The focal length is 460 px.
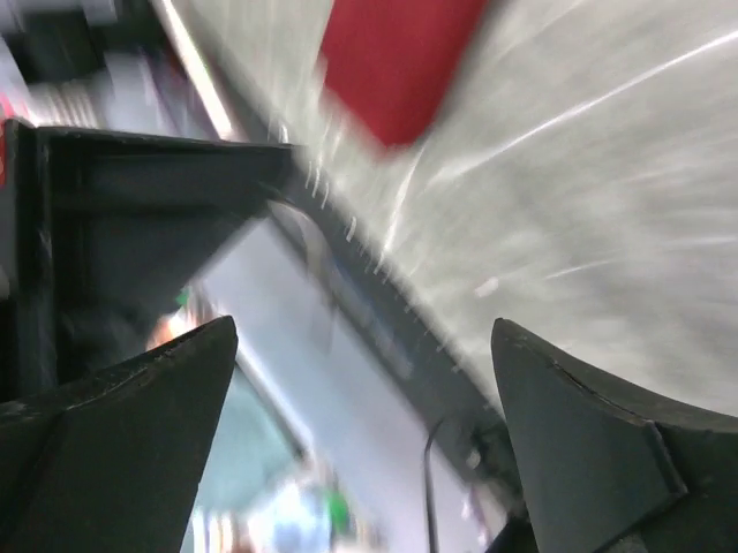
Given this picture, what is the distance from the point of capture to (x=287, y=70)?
0.354 meters

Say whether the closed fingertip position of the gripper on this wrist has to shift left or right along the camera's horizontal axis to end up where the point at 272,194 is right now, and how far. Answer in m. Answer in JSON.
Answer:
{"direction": "left", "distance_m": 0.034}

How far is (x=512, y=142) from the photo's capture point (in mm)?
237

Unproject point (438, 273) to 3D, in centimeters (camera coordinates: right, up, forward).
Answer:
(4.4, 0.0, 33.0)

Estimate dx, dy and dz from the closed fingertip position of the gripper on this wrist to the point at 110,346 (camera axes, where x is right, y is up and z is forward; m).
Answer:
(-0.084, -0.006, 0.000)

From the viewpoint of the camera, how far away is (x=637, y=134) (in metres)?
0.192

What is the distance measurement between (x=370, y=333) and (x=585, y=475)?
361mm

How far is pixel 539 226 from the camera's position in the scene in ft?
0.817

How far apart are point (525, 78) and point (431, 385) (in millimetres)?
268

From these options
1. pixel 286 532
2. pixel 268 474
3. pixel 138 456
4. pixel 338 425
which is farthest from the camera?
pixel 268 474

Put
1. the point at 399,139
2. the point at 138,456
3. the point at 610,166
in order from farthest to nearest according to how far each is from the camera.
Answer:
1. the point at 399,139
2. the point at 610,166
3. the point at 138,456

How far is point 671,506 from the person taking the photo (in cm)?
6.0

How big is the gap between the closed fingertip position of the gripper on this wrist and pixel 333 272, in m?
0.291

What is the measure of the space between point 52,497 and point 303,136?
1.133 feet

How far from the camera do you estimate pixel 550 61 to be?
0.669 feet

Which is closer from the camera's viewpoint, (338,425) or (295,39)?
(295,39)

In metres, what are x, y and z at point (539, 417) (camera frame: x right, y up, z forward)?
(0.038, -0.034, 0.107)

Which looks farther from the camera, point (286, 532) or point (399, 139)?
point (286, 532)

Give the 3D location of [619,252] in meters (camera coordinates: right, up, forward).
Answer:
(0.119, 0.010, 0.221)

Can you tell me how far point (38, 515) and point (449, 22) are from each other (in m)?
0.225

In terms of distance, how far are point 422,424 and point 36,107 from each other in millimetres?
779

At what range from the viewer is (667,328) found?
8.71 inches

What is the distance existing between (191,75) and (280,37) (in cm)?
18.3

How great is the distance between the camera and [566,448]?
91 mm

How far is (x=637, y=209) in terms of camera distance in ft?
0.675

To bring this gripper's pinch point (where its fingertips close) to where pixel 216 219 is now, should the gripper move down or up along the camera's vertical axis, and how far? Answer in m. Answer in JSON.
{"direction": "up", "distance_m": 0.038}

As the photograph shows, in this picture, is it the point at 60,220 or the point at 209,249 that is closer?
the point at 60,220
